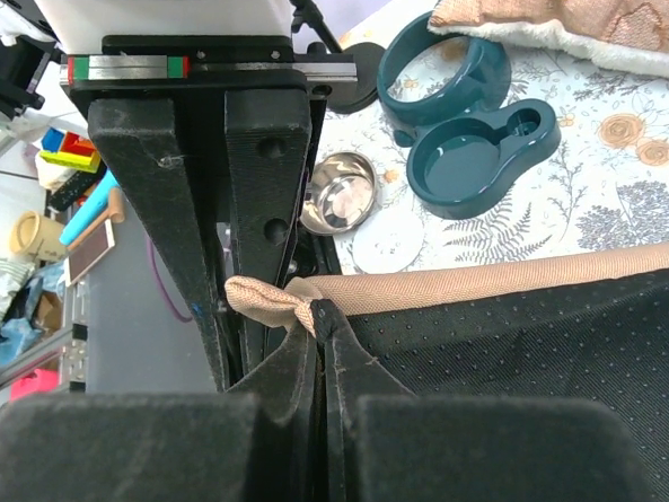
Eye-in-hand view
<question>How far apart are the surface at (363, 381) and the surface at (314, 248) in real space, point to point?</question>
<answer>~0.512 m</answer>
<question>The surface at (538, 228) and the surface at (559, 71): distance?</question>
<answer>~0.190 m</answer>
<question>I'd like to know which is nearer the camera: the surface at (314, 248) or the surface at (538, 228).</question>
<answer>the surface at (538, 228)</answer>
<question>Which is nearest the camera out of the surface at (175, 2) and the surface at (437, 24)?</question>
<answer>the surface at (175, 2)</answer>
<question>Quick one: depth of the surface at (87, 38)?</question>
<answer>~0.111 m</answer>
